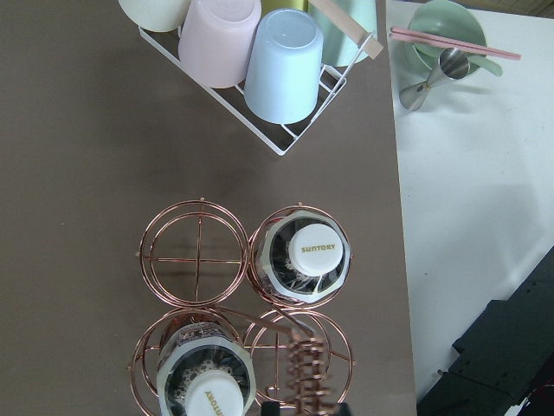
> what depth is pixel (16, 256) at
Measure in centimeters.
approx. 41.8 centimeters
> Straight-line distance, pixel (459, 341) to pixel (214, 84) (centimeters)?
approx. 50.0 centimeters
> What distance is there between pixel (315, 239) and pixel (205, 392) (centimeters)?
approx. 12.3 centimeters
> What's the camera depth reading for pixel (315, 239) (centimeters)?
approx. 29.1 centimeters
> how far pixel (33, 134) from pixel (16, 256)
Measure in centimeters.
approx. 13.3 centimeters
